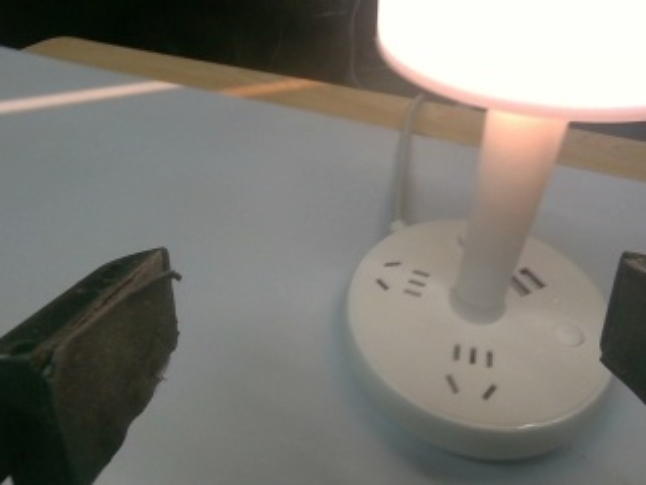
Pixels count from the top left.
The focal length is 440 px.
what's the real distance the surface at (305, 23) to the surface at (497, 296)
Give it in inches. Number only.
69.9
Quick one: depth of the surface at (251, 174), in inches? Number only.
12.8
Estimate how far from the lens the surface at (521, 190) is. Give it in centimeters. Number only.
13.6
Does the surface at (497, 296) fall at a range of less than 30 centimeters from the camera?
Yes
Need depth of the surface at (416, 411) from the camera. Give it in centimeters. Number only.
16.1
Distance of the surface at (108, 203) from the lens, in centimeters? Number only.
30.8
